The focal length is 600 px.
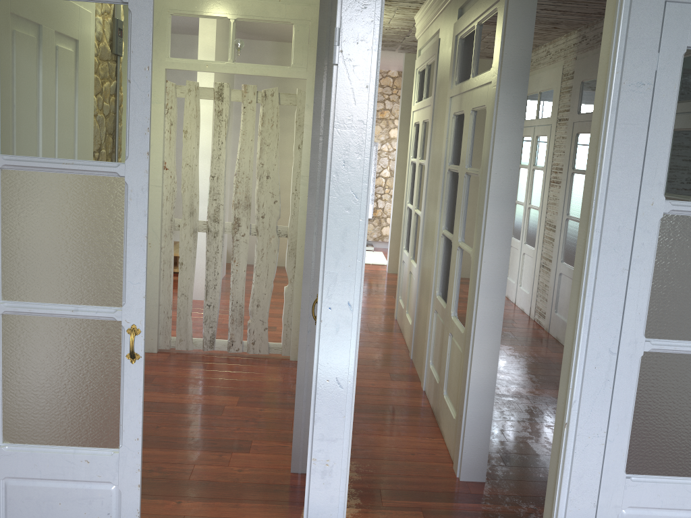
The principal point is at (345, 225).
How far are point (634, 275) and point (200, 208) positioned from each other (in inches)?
195

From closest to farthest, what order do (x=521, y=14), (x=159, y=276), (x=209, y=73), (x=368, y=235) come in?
1. (x=521, y=14)
2. (x=159, y=276)
3. (x=209, y=73)
4. (x=368, y=235)

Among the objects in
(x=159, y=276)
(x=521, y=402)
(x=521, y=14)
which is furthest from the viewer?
(x=159, y=276)

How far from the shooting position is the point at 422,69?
5.51 m

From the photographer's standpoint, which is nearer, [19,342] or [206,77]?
[19,342]

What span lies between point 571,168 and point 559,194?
35 cm

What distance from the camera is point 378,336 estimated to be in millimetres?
5472

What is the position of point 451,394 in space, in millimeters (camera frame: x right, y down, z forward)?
(626, 1000, 3541)

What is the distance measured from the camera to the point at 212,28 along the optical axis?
5.91 m

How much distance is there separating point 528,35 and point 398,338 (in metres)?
3.27

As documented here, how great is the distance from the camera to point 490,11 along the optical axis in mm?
3159

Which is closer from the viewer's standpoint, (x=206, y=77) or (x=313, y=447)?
(x=313, y=447)

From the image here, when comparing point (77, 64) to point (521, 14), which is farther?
point (521, 14)

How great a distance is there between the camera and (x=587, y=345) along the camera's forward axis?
1822 mm

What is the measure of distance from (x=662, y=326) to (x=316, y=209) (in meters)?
1.62

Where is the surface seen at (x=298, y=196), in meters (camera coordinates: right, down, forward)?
(-0.36, -0.22, 4.61)

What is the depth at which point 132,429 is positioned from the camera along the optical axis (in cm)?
182

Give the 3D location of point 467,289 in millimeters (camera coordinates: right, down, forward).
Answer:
(1573, 815, 7673)

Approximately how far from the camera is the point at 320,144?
2.90 meters

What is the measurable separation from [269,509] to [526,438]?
5.65 feet

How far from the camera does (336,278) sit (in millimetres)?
1767

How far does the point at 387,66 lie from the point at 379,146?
1347 millimetres

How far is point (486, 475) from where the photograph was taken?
10.6 ft
